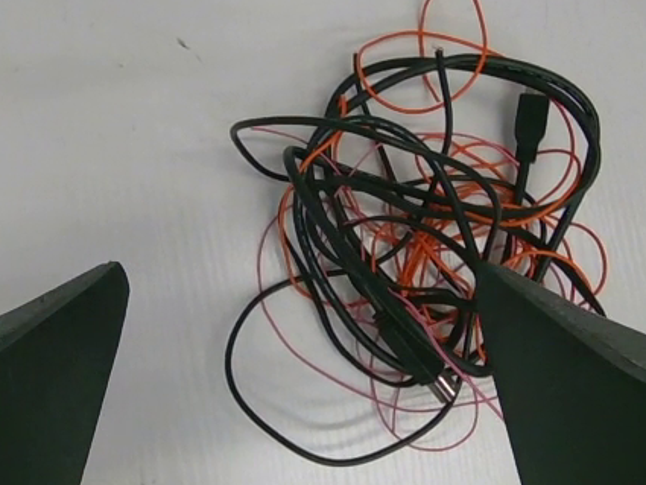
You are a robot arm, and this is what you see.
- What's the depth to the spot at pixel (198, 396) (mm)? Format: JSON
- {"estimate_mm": 291}
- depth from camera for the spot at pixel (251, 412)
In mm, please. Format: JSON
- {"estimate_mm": 280}
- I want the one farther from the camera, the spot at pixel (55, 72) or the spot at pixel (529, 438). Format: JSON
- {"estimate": "spot at pixel (55, 72)"}
